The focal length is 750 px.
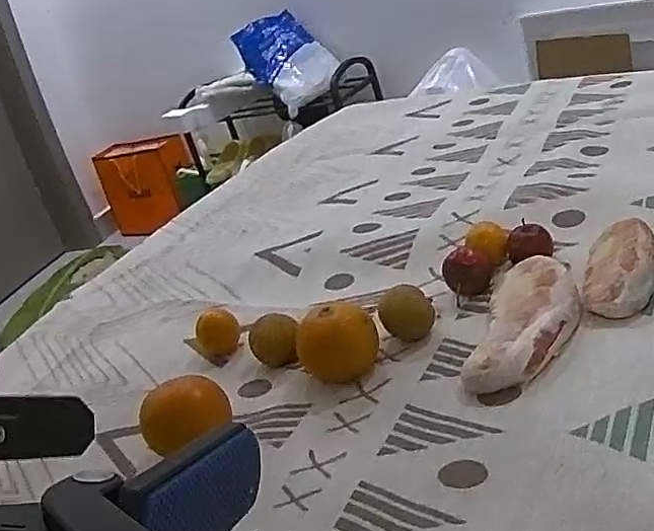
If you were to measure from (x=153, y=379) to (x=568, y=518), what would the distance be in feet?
0.824

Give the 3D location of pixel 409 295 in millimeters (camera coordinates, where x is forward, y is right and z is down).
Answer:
(361, 39, 14)

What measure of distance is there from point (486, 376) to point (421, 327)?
59mm

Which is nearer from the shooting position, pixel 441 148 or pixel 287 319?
pixel 287 319

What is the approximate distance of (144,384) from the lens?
0.409 meters

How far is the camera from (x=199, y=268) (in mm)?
523

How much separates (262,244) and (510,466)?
0.286 m

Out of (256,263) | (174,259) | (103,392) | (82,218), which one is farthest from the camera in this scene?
(82,218)

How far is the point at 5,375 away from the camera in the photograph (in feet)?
1.582

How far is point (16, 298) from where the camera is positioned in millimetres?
2817

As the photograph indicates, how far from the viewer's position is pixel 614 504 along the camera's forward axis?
23.2cm

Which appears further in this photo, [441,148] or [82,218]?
[82,218]

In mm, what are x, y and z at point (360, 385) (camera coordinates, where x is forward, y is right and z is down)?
(347, 15, 55)

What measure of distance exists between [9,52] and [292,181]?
245.1cm

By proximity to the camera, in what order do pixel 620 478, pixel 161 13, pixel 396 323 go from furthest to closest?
pixel 161 13 > pixel 396 323 > pixel 620 478

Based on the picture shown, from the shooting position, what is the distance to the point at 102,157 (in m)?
2.798

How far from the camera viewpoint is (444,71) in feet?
6.068

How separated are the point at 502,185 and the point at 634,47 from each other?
146.2 centimetres

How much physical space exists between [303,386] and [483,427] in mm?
103

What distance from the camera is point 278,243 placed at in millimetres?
502

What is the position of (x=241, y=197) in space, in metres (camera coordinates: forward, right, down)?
(0.632, -0.072, -0.056)

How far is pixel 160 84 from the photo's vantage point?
8.676 ft

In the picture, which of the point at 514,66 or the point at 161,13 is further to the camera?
the point at 161,13
